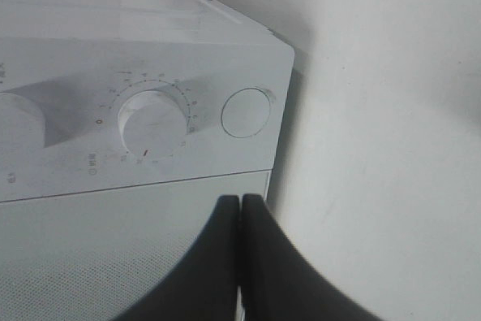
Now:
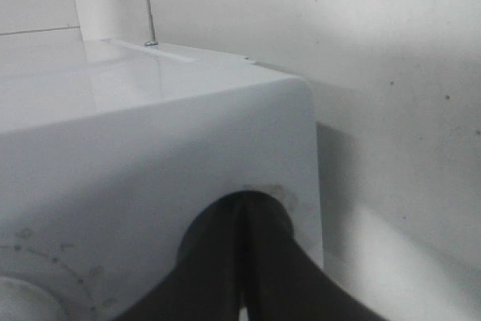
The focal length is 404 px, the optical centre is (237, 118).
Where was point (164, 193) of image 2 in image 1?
[218, 84]
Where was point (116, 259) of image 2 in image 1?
[197, 103]
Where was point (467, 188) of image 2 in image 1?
[331, 108]
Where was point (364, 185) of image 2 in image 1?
[299, 105]
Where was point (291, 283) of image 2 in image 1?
on the gripper
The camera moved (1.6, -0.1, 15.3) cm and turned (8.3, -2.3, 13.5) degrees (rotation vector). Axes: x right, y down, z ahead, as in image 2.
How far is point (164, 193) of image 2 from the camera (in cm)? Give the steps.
Match in image 1: (218, 84)
Lens distortion: small
Without the rotation = (218, 84) rotated by (-8.3, 2.3, -13.5) degrees = (234, 146)
Disparity in x = 234 - 164 = 70 px
Pixels from centre = 234 - 237 = -3 px
Depth = (focal length * move right - pixels from centre * move ahead) / disparity = (404 * 1.6 - (-3) * 15.3) / 70 = (646.4 - (-45.9)) / 70 = 692.3 / 70 = 9.9 cm
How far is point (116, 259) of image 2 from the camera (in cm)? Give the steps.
Match in image 1: (197, 103)
Lens distortion: small
Without the rotation = (197, 103) rotated by (-8.3, 2.3, -13.5) degrees = (217, 169)
Disparity in x = 217 - 116 = 101 px
Pixels from centre = 217 - 237 = -20 px
Depth = (focal length * move right - pixels from centre * move ahead) / disparity = (404 * 1.6 - (-20) * 15.3) / 101 = (646.4 - (-306)) / 101 = 952.4 / 101 = 9.4 cm
